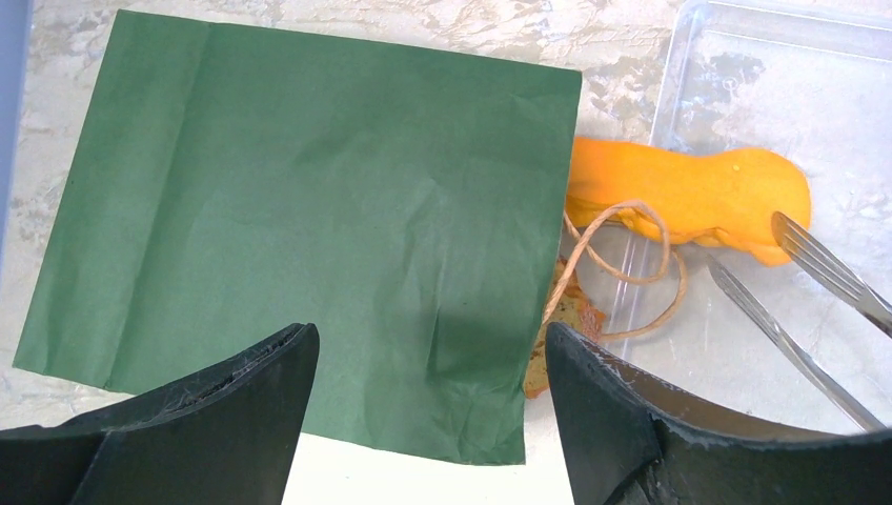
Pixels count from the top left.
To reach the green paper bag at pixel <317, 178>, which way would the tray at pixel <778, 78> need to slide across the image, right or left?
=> left
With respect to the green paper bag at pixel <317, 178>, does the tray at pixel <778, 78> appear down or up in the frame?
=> up
